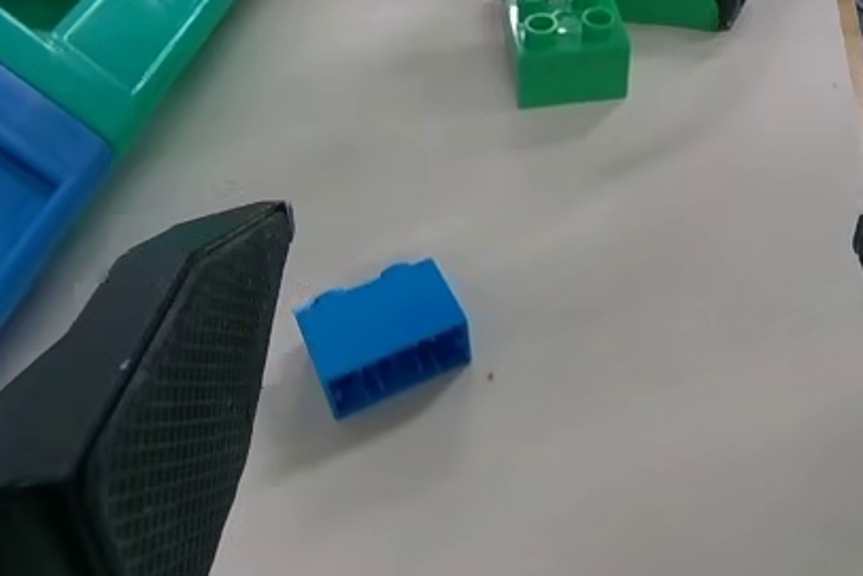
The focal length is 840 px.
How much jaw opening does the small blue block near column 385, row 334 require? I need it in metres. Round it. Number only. 0.03
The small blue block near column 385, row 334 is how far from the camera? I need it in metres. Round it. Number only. 0.17
